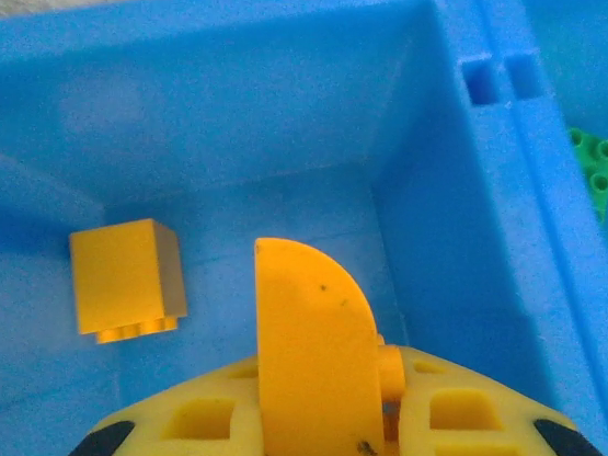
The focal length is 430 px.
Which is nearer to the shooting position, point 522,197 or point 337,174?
point 522,197

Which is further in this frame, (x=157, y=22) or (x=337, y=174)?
(x=337, y=174)

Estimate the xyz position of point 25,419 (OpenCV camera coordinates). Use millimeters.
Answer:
(-81, 56, 130)

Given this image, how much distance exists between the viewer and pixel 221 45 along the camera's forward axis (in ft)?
0.342

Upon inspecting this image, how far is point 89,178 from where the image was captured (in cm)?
16.5

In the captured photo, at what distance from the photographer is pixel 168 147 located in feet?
0.500

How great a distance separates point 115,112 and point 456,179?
0.318ft

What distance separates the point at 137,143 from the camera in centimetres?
14.5

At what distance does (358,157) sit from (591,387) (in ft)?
0.438

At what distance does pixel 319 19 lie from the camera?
10.1 centimetres

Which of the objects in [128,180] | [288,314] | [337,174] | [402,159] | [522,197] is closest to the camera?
[288,314]

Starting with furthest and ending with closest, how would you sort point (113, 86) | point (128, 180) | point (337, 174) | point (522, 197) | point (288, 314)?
point (337, 174)
point (128, 180)
point (113, 86)
point (522, 197)
point (288, 314)

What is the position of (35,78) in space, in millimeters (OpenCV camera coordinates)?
(-64, -36, 104)

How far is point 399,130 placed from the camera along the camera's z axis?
0.475ft

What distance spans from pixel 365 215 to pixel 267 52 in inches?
4.21

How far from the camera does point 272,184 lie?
0.666ft

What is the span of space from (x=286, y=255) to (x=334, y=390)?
0.068ft

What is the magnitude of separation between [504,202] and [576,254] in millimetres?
19

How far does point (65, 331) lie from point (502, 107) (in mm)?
158

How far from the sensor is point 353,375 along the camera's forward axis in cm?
6.3

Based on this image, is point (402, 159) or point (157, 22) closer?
point (157, 22)

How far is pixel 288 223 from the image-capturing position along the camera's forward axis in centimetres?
20.0

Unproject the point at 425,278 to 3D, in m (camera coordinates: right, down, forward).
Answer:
(0.043, 0.018, 0.151)
